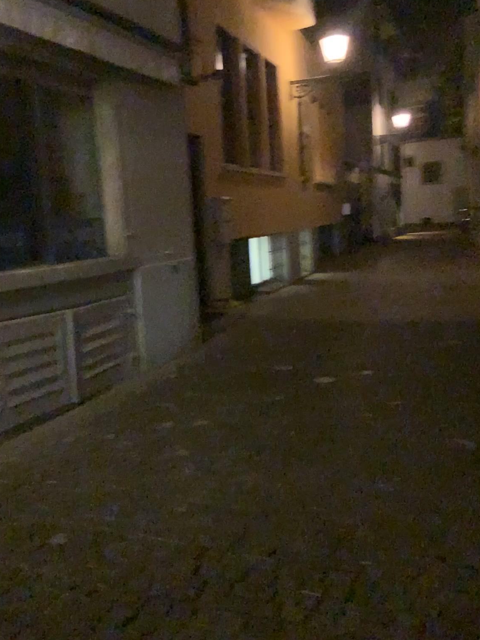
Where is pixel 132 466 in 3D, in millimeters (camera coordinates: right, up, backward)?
(-640, -877, -4073)

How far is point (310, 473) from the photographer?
3981 mm

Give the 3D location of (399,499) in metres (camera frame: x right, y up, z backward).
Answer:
(0.84, -0.94, -3.64)

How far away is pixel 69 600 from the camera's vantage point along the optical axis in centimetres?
274

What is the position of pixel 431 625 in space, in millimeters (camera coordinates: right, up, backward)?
(703, -1124, -2572)

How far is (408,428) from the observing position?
4634mm

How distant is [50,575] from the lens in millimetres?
2916

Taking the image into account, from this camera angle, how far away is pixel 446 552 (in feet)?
10.1

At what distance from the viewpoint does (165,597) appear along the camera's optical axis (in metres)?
2.76

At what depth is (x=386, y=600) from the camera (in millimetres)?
2734

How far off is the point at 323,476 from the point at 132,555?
1296 mm

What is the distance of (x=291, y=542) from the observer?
319 centimetres

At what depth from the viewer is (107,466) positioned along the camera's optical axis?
13.4ft
